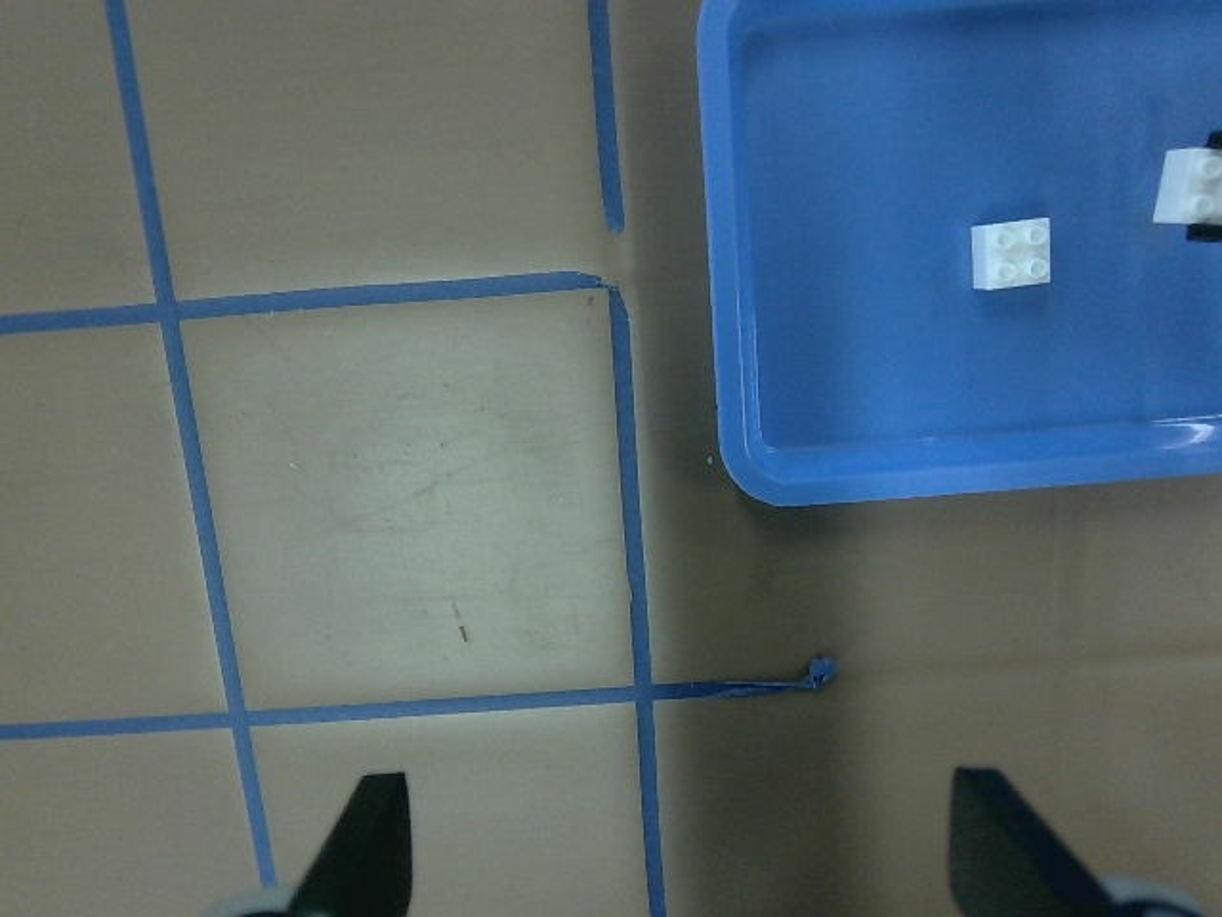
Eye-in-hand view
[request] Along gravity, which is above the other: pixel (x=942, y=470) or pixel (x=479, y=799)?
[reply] Pixel (x=942, y=470).
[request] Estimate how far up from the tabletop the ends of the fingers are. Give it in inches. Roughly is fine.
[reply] 13 inches.
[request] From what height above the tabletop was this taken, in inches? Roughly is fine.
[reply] 19 inches.
